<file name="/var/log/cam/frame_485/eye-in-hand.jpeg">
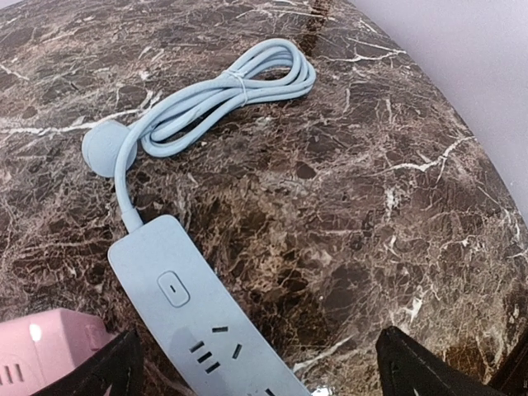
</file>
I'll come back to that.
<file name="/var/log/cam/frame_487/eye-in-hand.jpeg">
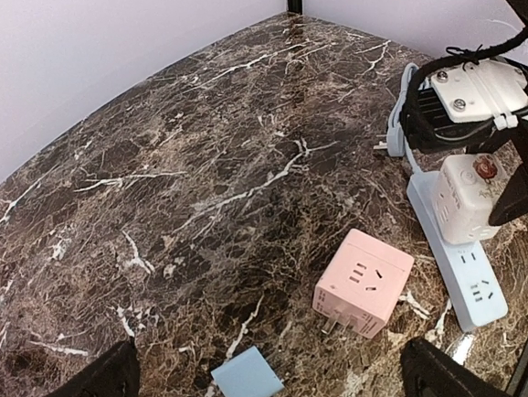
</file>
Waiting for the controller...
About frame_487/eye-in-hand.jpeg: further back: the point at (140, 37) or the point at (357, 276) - the point at (140, 37)
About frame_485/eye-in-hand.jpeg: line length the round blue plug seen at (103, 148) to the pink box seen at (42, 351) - 123 mm
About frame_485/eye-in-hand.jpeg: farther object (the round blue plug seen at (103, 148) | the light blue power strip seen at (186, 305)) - the round blue plug
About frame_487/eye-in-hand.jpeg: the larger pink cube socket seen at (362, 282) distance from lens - 215 mm
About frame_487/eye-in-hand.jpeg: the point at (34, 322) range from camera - 269 mm
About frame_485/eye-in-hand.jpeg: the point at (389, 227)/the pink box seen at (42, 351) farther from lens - the point at (389, 227)
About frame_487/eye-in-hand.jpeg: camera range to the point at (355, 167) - 362 mm
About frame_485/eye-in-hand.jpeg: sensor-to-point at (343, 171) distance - 222 mm
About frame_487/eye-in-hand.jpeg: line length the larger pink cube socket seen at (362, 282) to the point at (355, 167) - 180 mm
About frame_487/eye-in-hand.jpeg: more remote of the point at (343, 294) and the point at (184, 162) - the point at (184, 162)
